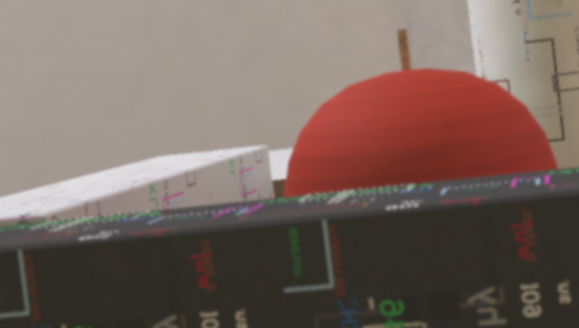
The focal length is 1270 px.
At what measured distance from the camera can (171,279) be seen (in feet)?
0.816

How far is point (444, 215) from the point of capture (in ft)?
0.775

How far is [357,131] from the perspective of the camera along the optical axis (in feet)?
0.961

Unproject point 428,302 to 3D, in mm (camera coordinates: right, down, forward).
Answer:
(26, 26, 238)

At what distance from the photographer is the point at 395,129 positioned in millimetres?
289

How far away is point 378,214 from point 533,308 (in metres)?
0.034

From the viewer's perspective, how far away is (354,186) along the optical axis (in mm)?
289

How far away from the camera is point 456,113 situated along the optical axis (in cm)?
29.1

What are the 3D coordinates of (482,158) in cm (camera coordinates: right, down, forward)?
(4.4, -0.1, 28.7)

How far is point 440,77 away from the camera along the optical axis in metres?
0.302

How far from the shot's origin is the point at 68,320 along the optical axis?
25.4cm

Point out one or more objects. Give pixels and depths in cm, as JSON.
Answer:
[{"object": "can", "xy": [550, 31], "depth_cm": 56.2}, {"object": "box", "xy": [357, 302], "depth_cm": 24.1}]
